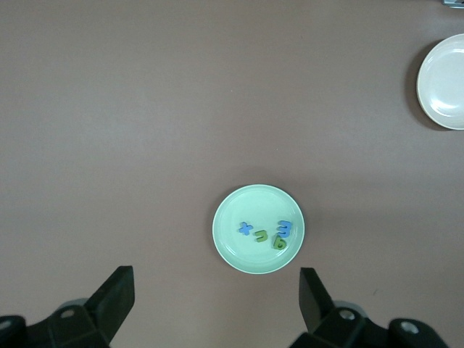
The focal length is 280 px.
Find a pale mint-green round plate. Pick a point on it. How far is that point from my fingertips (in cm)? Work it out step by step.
Where the fingertips would meet: at (216, 283), depth ≈ 16.4 cm
Pale mint-green round plate: at (259, 206), depth ≈ 62.7 cm
Ahead = object depth - fingertip depth = 62.7 - 16.4 = 46.3 cm
Right of the fingertips ≈ 6.7 cm
Down from the fingertips ≈ 0.3 cm
Straight-line distance = √(ahead² + right² + down²) = √(46.3² + 6.7² + 0.3²) = 46.8 cm
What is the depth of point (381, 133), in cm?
62.2
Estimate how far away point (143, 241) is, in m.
0.634
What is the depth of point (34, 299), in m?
0.641
